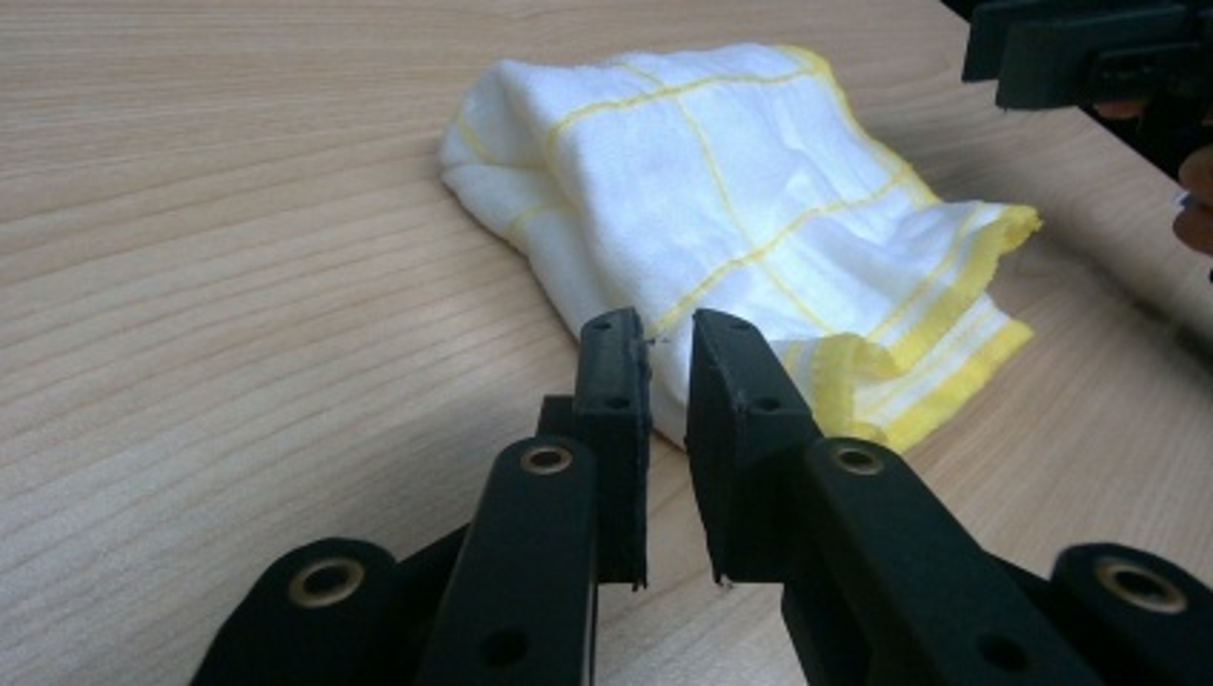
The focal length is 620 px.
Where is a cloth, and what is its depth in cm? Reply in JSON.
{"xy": [685, 178], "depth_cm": 14.4}
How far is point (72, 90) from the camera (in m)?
0.143
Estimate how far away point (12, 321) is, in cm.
11.0
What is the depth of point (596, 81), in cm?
14.3
